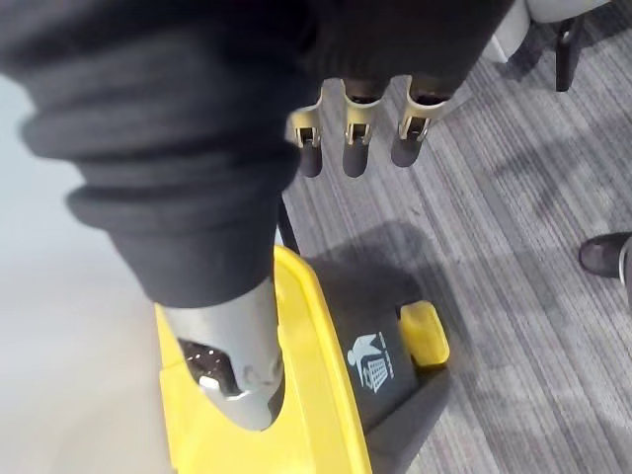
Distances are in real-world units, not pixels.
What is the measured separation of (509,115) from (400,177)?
0.719 ft

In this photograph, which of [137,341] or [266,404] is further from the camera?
[137,341]

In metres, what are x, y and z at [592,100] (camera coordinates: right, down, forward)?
(0.453, -0.236, 0.470)

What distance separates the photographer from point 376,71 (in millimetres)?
70

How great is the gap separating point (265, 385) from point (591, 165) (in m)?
0.626

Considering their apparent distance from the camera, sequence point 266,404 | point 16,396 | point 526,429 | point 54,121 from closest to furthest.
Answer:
point 54,121 < point 266,404 < point 16,396 < point 526,429

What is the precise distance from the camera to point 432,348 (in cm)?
56.8

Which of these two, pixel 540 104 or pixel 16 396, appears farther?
pixel 540 104

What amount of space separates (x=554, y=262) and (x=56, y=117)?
629 mm

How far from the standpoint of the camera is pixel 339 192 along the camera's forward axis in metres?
0.778

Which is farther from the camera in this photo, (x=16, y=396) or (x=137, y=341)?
(x=137, y=341)

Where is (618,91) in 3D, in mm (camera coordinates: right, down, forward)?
(478, -241, 448)

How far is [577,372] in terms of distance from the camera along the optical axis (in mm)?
462

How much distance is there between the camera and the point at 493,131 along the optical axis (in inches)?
21.91

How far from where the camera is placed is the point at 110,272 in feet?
1.723

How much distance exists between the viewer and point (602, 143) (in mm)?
460

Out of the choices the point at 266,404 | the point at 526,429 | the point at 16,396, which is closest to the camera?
the point at 266,404

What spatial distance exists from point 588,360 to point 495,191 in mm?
308

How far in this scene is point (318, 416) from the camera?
0.273m

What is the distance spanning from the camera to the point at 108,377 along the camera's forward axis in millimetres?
458

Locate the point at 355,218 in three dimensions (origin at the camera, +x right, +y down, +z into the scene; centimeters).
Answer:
(11.6, -7.3, 74.5)

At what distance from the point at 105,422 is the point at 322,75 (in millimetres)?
556

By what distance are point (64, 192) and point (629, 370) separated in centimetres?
94.9
